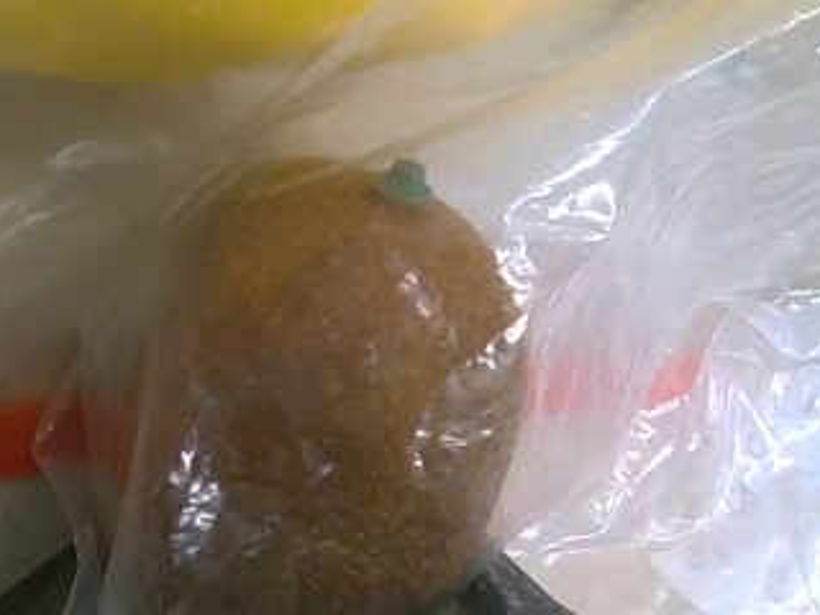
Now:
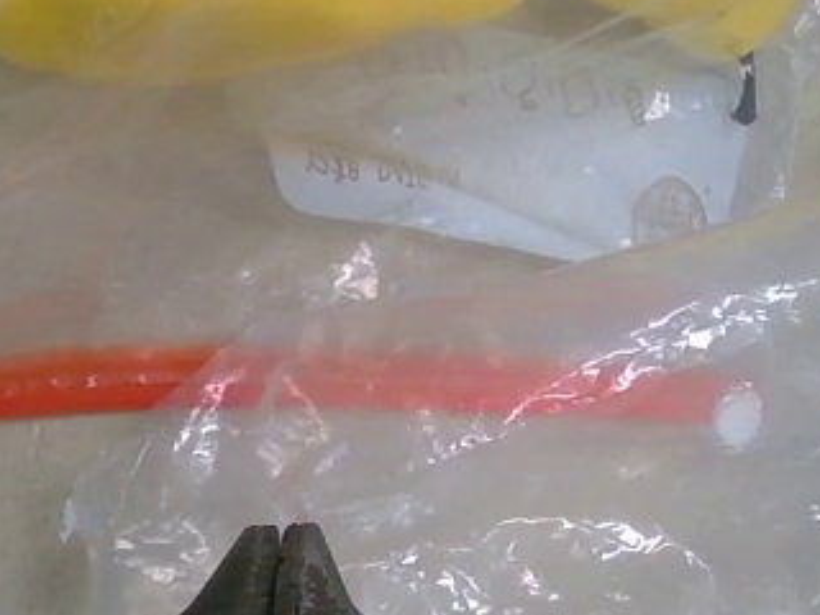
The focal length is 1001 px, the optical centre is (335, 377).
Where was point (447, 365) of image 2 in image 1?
hidden
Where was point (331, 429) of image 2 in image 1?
hidden
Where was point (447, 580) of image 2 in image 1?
hidden
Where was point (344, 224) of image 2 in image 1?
hidden
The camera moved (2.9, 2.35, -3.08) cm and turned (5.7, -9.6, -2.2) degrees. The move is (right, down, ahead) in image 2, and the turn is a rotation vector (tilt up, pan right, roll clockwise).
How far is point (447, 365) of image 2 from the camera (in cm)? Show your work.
In image 1: hidden, so can't triangulate
Depth by eye ≈ 21.9 cm
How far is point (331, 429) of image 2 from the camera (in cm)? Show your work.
In image 1: hidden, so can't triangulate
Depth by eye ≈ 20.7 cm
